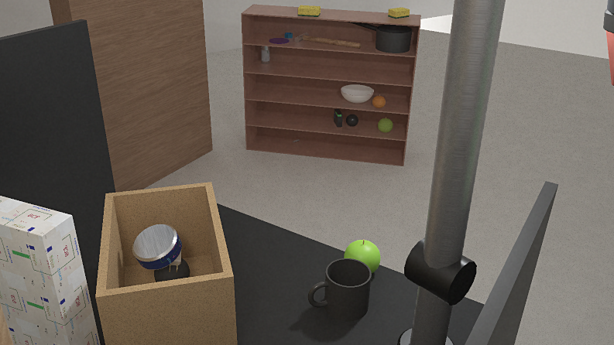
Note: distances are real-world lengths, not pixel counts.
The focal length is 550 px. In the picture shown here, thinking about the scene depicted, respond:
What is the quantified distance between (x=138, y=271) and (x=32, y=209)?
0.357m

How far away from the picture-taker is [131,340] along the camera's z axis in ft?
2.799

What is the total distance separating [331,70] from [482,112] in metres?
2.186

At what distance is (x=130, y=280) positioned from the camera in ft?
3.566

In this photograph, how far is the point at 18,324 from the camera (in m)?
0.859

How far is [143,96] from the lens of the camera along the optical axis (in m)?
2.429

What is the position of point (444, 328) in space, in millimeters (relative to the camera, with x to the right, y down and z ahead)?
(214, 243, 859)

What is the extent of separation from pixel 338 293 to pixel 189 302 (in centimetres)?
27.1

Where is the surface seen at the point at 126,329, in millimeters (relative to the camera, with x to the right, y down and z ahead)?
(-274, 238, 840)

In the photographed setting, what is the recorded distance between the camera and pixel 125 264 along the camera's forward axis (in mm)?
1122

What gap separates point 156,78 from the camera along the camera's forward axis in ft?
8.097

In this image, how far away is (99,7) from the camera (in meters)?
2.113

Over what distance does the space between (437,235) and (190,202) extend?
521 millimetres

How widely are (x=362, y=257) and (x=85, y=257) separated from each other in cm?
87.7

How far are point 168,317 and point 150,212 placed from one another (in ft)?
0.943

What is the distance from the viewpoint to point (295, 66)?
2861 mm

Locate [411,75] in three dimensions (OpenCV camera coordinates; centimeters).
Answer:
(52.4, -48.7, 276.9)

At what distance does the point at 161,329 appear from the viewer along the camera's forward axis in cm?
85.8

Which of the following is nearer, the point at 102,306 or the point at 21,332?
the point at 102,306
